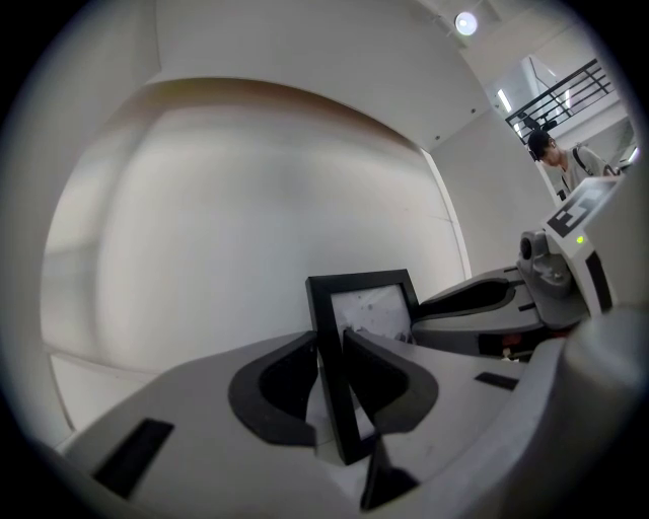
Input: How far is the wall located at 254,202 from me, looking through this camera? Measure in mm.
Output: 176 mm
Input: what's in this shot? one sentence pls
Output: A fisheye view of a gripper with dark fingers around a black-framed rectangular object, with pale walls behind and a person in the upper right.
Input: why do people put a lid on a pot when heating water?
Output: It traps heat and steam, so the water boils faster and uses less energy.
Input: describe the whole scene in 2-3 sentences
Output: A wide-angle camera looks over a light grey gripper whose black fingers are at a black rectangular frame with a pale centre. Behind it is a smooth, pale, mostly bare surface, with another grey and black device showing a green light on the right. In the upper right a dark-haired person is looking down, near a dark railing and some bright lights.
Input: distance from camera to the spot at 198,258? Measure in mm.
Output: 138 mm
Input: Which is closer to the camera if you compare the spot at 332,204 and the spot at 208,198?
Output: The spot at 208,198
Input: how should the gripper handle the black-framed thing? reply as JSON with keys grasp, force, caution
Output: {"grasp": "hold it by the rigid black border", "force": "gentle but firm", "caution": "avoid pressing on the pale centre and don't twist the frame"}
